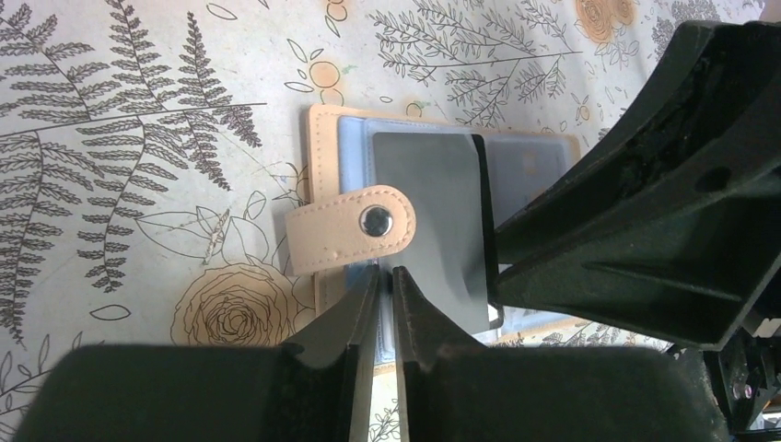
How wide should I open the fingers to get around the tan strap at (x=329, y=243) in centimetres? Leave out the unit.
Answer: 2.3
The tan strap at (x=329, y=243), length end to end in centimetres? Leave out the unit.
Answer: 4.5
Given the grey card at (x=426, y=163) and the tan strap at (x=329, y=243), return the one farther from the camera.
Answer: grey card
